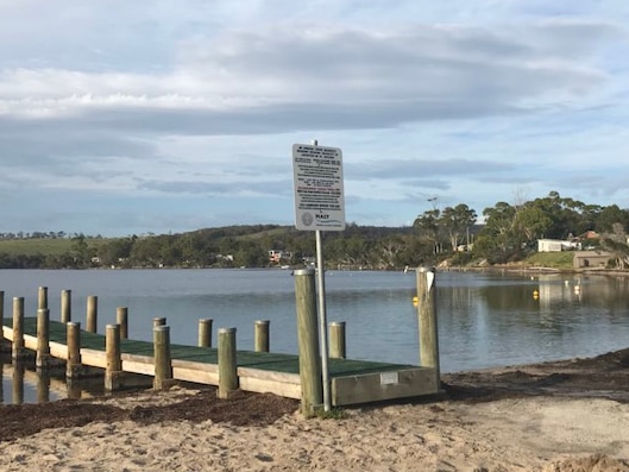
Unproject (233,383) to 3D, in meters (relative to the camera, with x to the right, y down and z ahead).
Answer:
(-1.25, 2.30, 12.79)

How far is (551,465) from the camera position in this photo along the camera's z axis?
6.63m

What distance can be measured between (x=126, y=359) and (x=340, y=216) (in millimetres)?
9743

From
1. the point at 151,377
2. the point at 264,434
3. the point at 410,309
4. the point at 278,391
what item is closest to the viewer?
the point at 264,434

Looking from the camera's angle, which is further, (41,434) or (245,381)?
(245,381)

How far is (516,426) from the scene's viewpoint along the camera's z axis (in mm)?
9007

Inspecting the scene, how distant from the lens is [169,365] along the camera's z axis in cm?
1590

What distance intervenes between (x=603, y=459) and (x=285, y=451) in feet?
10.1

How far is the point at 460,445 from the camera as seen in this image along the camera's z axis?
7.93 m

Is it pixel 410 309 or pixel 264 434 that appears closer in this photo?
pixel 264 434

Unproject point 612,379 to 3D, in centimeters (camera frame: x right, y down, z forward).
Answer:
(524, 253, 1382)

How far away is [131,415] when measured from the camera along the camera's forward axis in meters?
11.0

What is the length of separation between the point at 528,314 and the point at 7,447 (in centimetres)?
3427

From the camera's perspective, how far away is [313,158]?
9.74m

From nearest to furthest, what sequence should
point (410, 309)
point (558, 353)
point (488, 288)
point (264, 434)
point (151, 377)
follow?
point (264, 434) < point (151, 377) < point (558, 353) < point (410, 309) < point (488, 288)

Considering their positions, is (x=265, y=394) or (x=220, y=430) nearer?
(x=220, y=430)

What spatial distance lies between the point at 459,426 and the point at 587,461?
2.67m

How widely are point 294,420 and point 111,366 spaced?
9312 mm

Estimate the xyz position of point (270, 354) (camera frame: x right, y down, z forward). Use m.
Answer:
(-0.81, 2.22, 15.28)

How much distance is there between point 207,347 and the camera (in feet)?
62.2

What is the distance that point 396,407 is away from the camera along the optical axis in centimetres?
1052

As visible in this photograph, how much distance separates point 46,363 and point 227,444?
1631cm

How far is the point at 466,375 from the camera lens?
15784 millimetres
